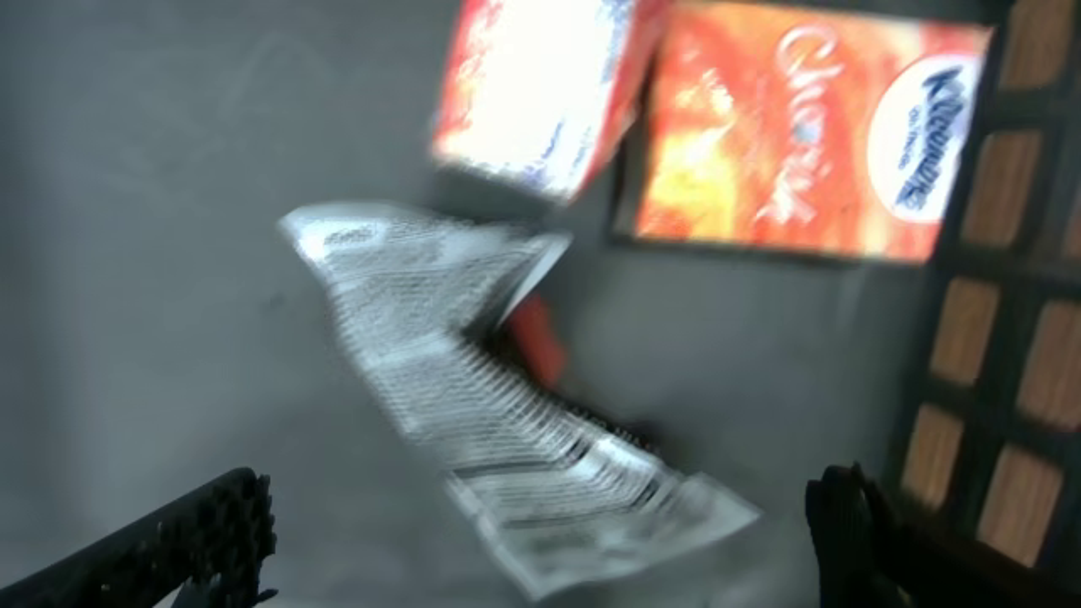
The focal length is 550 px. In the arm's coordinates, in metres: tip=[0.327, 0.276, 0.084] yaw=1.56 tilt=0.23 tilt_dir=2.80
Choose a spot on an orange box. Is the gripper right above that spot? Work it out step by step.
Orange box: at (813, 102)
Where the gripper would land: (522, 368)
Offset right in the picture ≈ 0.064 m
Offset up in the picture ≈ 0.071 m
Picture right, in the arm's axes = (cos(yaw), sin(yaw)) = (cos(1.56), sin(1.56)) = (0.011, 1.000)
Picture up, in the arm's axes = (-sin(yaw), cos(yaw)) = (-1.000, 0.011)
Move = offset right * picture right + offset up * picture up = 0.064 * (0.011, 1.000) + 0.071 * (-1.000, 0.011) = (-0.070, 0.065) m
Goal = tip + move = (0.327, 0.276) + (-0.070, 0.065) = (0.257, 0.341) m
Distance to move = sqrt((-0.070)^2 + 0.065^2) = 0.096 m
Lined up (within 0.02 m)? 0.096 >= 0.02, so no
